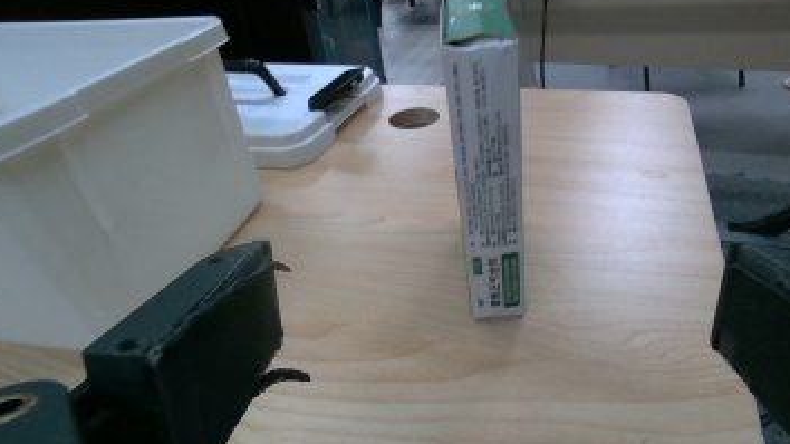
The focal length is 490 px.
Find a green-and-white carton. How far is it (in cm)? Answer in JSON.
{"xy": [492, 155], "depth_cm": 19.4}
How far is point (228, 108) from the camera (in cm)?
30.7
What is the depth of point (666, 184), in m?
0.345
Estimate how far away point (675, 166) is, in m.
0.363
